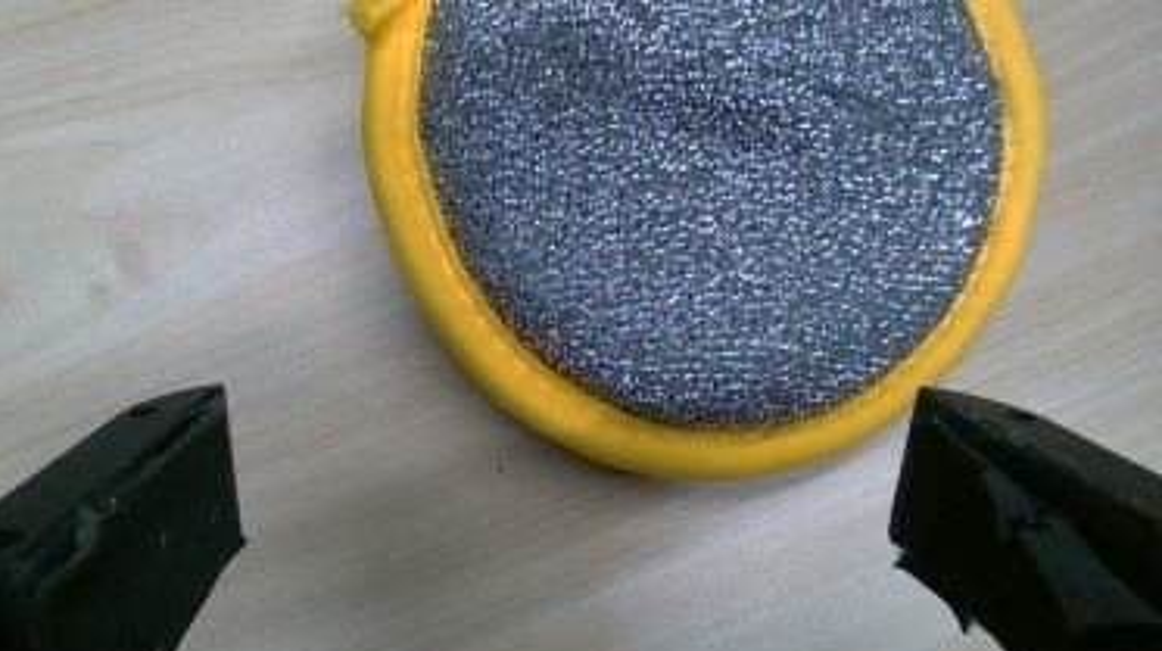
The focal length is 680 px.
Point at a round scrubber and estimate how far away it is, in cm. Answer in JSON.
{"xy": [705, 219], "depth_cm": 11.4}
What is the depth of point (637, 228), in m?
0.113
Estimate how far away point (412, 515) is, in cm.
12.7
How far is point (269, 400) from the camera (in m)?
0.128
